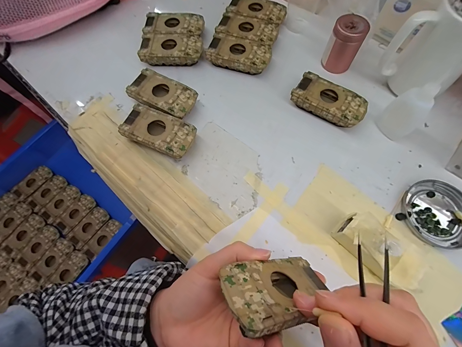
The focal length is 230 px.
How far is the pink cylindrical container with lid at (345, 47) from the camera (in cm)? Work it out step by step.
Endpoints: (359, 15), (327, 71)
Actual size: about 9.4 cm
Apparent size = sqrt((359 - 327)^2 + (71 - 15)^2) = 64 px
Distance from the camera = focal length * actual size / apparent size = 230 * 9.4 / 64 = 33.8 cm
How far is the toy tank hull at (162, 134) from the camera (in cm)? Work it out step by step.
Endpoints: (126, 117), (191, 144)
Actual size: about 9.5 cm
Apparent size = sqrt((191 - 126)^2 + (144 - 117)^2) = 70 px
Distance from the camera = focal length * actual size / apparent size = 230 * 9.5 / 70 = 31.2 cm
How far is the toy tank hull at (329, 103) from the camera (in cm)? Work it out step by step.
Endpoints: (296, 86), (363, 118)
Actual size: about 10.5 cm
Apparent size = sqrt((363 - 296)^2 + (118 - 86)^2) = 74 px
Distance from the camera = focal length * actual size / apparent size = 230 * 10.5 / 74 = 32.6 cm
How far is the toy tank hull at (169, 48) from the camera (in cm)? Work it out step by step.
Endpoints: (138, 51), (202, 50)
Actual size: about 10.4 cm
Apparent size = sqrt((202 - 138)^2 + (51 - 50)^2) = 64 px
Distance from the camera = focal length * actual size / apparent size = 230 * 10.4 / 64 = 37.4 cm
